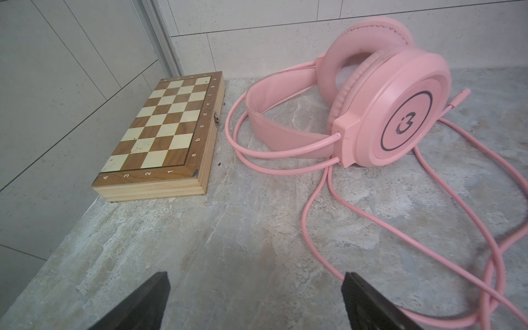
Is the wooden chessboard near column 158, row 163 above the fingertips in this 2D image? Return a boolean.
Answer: True.
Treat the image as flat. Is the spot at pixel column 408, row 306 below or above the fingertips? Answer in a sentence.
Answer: In the image, the spot at pixel column 408, row 306 is below the fingertips.
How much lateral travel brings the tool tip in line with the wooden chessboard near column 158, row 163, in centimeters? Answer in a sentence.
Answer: To be in line with the wooden chessboard near column 158, row 163, the fingertips should slide 10.8 cm to the left.
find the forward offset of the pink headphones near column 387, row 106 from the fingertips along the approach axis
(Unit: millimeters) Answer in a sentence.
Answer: The pink headphones near column 387, row 106 lies ahead of the gripper tips, along the gripper axis, by 87 mm.
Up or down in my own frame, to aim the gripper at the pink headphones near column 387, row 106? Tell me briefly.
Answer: It's up.
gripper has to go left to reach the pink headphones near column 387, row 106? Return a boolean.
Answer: False
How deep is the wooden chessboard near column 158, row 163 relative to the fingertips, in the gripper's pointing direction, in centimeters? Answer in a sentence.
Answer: Only counting the approach direction, the wooden chessboard near column 158, row 163 is forward of the fingertip plane by 13.4 cm.
